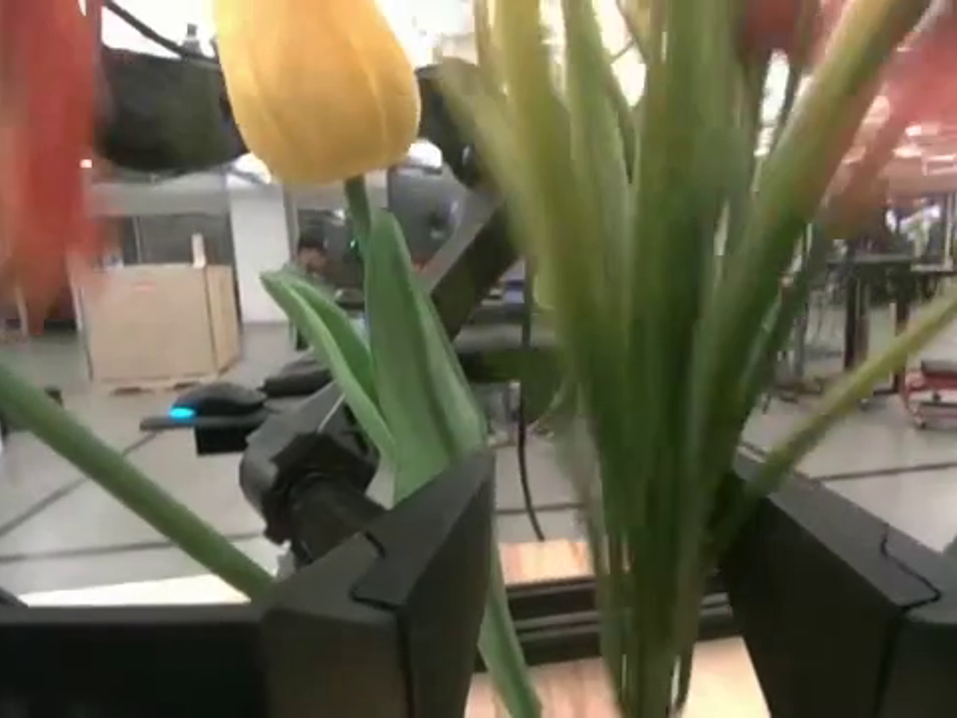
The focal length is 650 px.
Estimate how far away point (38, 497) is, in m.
3.087
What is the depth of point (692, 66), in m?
0.080
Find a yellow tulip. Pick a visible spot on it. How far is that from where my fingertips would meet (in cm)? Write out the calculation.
Where the fingertips would meet: pixel (602, 471), depth: about 10.9 cm
Yellow tulip: pixel (319, 72), depth: about 11.2 cm
Forward = object depth - fingertip depth = 11.2 - 10.9 = 0.3 cm
Right of the fingertips: about -4.9 cm
Down from the fingertips: about -6.9 cm
Straight-line distance = sqrt(forward^2 + right^2 + down^2) = sqrt(0.3^2 + (-4.9)^2 + (-6.9)^2) = 8.5 cm
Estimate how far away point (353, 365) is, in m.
0.151
